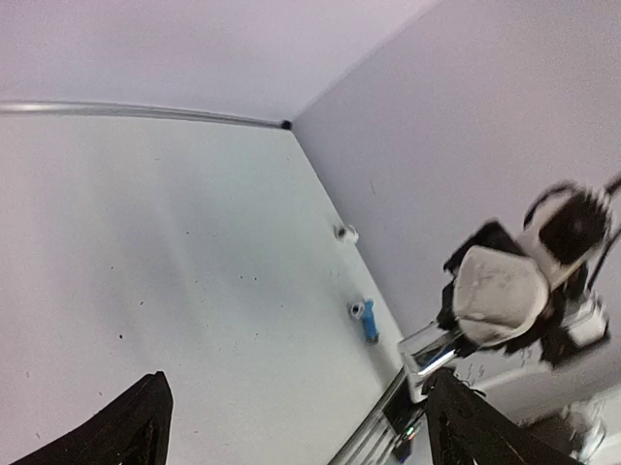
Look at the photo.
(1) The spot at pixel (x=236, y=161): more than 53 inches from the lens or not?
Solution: no
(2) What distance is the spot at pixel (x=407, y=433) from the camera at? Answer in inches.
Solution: 23.6 inches
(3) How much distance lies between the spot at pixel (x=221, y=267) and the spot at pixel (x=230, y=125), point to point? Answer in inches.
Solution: 14.7 inches
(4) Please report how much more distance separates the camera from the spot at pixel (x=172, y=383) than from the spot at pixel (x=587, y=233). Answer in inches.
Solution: 8.2 inches
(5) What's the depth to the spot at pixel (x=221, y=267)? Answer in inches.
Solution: 20.6 inches
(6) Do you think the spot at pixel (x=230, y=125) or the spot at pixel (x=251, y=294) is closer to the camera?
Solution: the spot at pixel (x=251, y=294)
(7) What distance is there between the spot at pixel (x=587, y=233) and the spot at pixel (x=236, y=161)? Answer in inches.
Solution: 25.0 inches
